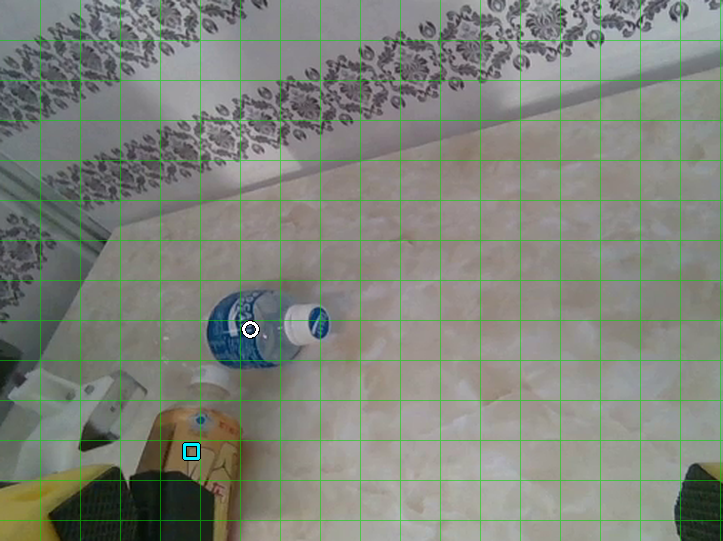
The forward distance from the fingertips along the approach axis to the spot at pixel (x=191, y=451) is 226mm.
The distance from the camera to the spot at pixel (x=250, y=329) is 423mm.
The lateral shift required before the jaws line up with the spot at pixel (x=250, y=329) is 114mm to the left.
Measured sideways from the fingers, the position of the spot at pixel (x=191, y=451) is 144mm to the left.
